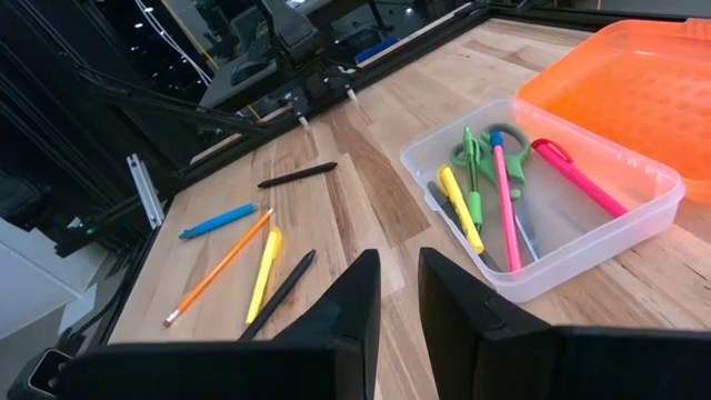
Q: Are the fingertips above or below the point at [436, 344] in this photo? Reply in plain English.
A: In the photo, the fingertips are above the point at [436, 344].
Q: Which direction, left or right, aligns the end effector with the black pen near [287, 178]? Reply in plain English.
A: Left for the black pen near [287, 178].
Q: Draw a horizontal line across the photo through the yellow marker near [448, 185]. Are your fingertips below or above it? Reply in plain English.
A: The fingertips appear below the yellow marker near [448, 185] in the photo.
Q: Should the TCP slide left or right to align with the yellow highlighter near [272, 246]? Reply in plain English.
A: Left, I think.
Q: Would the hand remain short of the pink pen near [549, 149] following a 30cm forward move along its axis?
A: No.
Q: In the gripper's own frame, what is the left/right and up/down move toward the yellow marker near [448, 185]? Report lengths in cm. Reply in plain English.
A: It's 7.1cm right and 5.0cm down in the gripper's frame.
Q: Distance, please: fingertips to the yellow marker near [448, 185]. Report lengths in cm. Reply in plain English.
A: 24.5cm.
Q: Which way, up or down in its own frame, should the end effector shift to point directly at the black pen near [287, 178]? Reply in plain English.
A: To aim directly at the black pen near [287, 178], the end effector must shift, in its own frame, down.
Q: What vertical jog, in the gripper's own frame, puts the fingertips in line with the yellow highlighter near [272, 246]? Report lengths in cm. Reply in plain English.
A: It's 13.8cm down in the gripper's frame.
